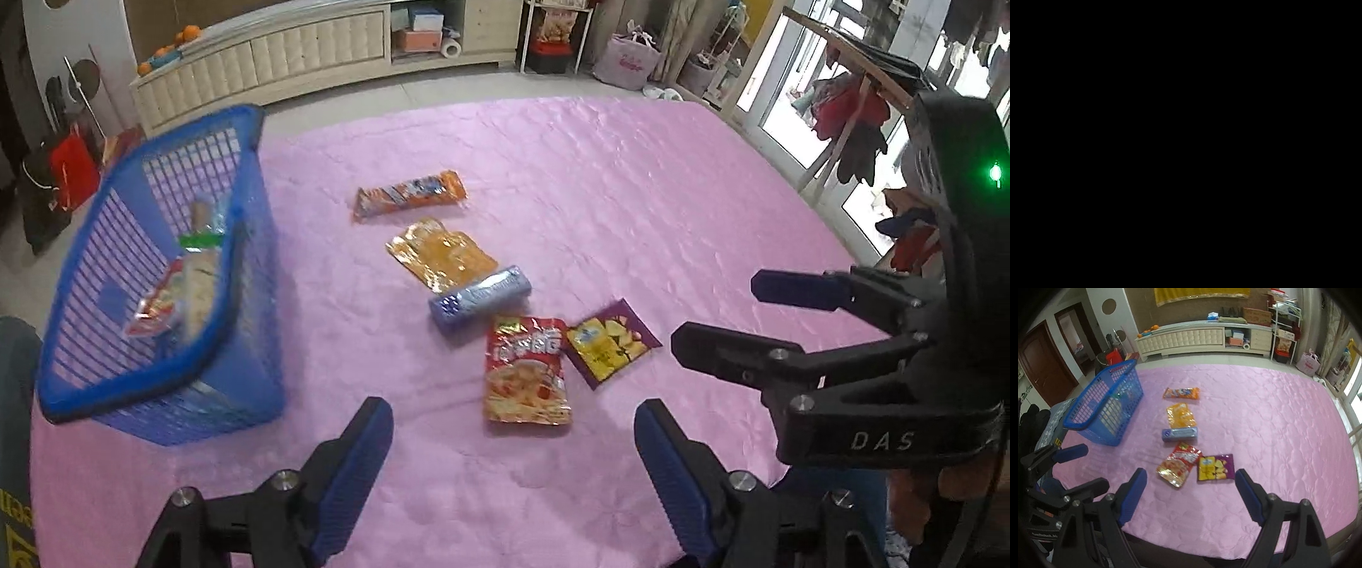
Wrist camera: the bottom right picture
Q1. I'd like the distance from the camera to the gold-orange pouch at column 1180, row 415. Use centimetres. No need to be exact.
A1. That's 33cm.

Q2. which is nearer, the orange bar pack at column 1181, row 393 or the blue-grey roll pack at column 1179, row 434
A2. The blue-grey roll pack is closer to the camera.

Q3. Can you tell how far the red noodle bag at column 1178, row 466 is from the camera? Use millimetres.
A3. Approximately 259mm.

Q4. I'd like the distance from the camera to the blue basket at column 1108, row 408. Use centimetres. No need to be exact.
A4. Roughly 25cm from the viewpoint.

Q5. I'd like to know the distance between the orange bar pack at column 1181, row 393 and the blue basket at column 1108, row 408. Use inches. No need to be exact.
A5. Looks like 8in.

